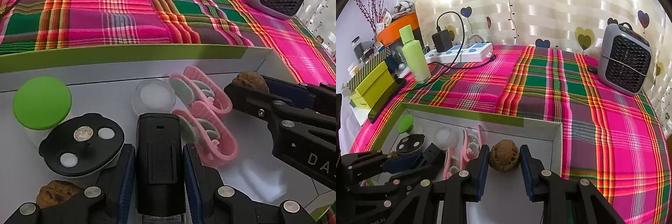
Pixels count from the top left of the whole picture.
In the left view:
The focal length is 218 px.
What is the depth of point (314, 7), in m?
0.542
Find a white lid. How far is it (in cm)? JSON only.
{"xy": [155, 97], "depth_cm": 13.7}
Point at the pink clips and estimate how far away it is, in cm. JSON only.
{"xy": [204, 123], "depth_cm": 14.0}
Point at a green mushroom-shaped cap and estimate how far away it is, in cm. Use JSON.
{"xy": [42, 103], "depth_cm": 10.1}
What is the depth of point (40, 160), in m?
0.111
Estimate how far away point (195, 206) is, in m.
0.076
